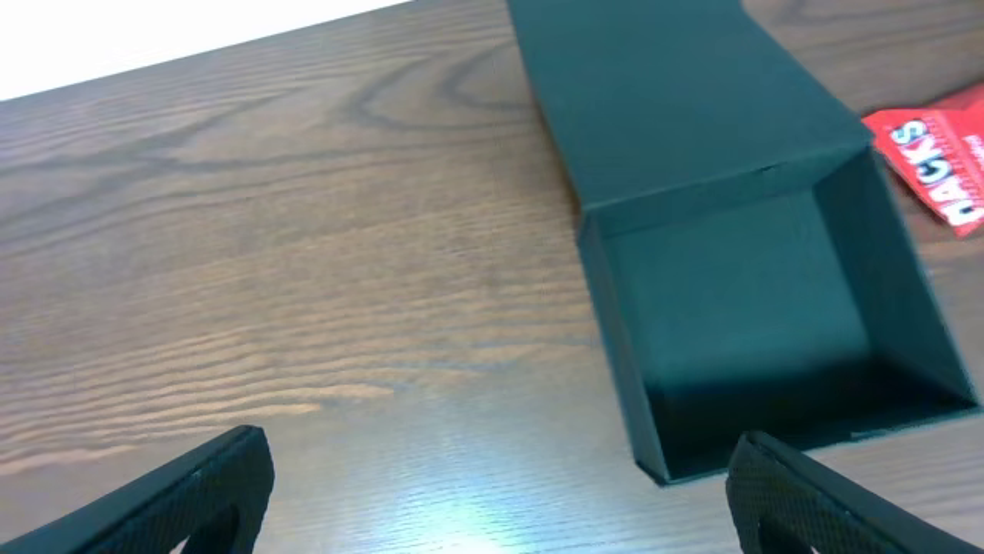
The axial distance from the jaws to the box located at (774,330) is 26.1 centimetres.
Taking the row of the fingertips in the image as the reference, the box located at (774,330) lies above it.
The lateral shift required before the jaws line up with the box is 21.8 centimetres right.
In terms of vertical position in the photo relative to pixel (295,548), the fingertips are further up.
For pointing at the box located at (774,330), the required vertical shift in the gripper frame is down.
